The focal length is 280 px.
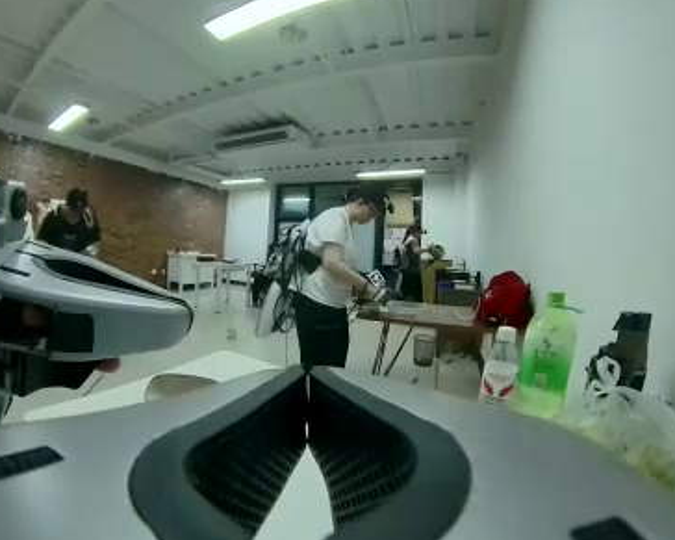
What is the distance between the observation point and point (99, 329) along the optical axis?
0.324 feet

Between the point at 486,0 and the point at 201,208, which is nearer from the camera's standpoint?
the point at 486,0

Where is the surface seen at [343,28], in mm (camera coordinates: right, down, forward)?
(100, -1974, 1821)

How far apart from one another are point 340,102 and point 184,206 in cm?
382.9

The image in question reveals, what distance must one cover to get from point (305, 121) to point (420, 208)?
2.54 metres

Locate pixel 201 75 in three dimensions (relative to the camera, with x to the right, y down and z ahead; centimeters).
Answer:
(-146.0, -209.6, 237.5)

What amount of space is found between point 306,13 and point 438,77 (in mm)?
1532

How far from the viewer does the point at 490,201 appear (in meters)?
2.69

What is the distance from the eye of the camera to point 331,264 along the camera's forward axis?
1527mm

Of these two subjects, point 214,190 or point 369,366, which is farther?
point 214,190

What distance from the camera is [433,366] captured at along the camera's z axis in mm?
2689

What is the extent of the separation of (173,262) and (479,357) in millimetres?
5241

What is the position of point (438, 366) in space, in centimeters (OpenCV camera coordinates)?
(99.6, 95.8, 270.0)

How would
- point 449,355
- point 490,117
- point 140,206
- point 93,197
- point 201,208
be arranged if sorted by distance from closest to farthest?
1. point 490,117
2. point 449,355
3. point 93,197
4. point 140,206
5. point 201,208

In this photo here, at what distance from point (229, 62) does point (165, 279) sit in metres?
4.24

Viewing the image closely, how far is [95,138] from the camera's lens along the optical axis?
132.21 inches

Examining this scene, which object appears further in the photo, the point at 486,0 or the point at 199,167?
the point at 199,167

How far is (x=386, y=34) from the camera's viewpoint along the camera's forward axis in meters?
1.87

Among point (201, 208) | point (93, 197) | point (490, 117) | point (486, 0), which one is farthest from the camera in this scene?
point (201, 208)

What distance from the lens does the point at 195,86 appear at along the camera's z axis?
257.1 cm

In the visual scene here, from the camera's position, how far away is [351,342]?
3323mm

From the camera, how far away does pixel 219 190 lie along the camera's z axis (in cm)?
562.0

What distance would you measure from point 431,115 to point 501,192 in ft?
5.87
